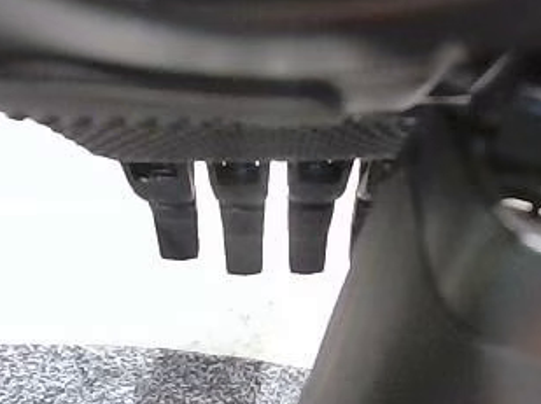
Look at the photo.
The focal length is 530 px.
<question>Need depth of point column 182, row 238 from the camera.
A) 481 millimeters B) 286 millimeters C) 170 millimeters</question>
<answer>C) 170 millimeters</answer>
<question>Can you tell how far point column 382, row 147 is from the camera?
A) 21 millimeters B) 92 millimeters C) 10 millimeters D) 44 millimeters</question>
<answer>B) 92 millimeters</answer>
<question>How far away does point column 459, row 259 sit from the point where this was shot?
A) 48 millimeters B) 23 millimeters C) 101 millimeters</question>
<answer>A) 48 millimeters</answer>
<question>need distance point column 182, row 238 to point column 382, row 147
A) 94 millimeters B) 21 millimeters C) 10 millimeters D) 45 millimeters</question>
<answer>A) 94 millimeters</answer>
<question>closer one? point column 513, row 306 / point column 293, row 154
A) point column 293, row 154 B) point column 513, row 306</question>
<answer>B) point column 513, row 306</answer>
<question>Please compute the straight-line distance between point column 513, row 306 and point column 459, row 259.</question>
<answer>6 millimeters</answer>
